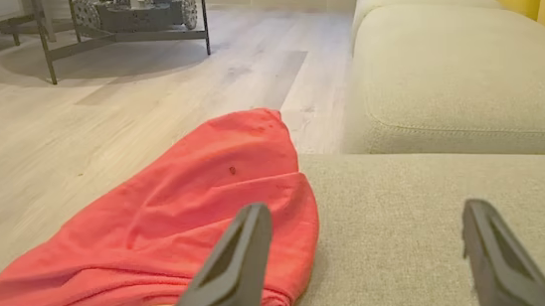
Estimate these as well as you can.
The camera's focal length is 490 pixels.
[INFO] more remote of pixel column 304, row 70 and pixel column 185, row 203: pixel column 304, row 70
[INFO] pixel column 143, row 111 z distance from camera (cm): 170.9
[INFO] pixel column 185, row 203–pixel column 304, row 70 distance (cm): 177.0
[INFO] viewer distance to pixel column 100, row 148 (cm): 146.7
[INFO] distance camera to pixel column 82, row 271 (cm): 31.6
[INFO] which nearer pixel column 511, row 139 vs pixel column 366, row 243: pixel column 366, row 243
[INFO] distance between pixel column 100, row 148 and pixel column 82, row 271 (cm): 120.9
